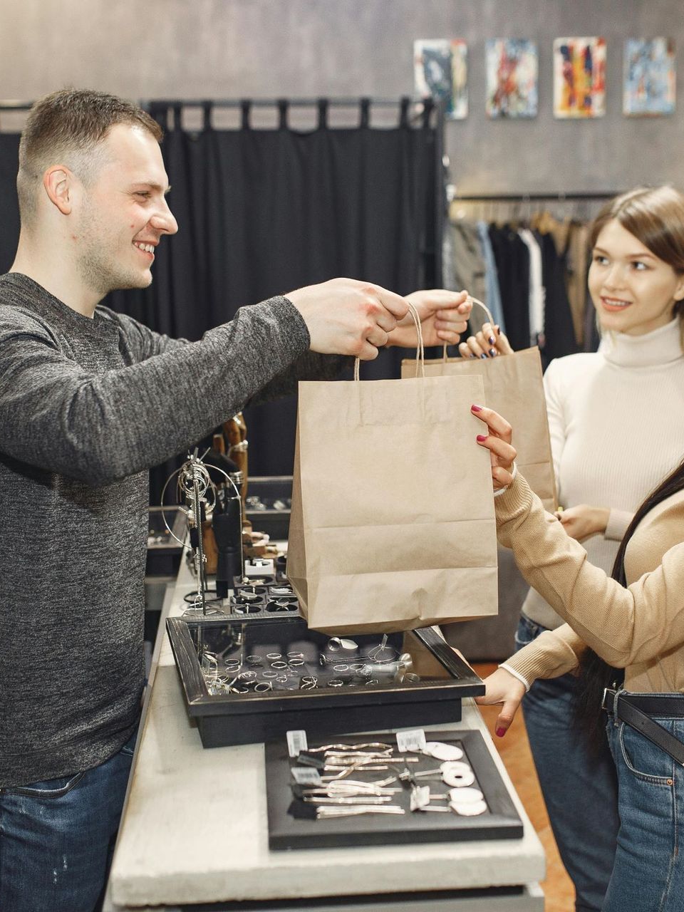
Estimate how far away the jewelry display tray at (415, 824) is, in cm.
110.3
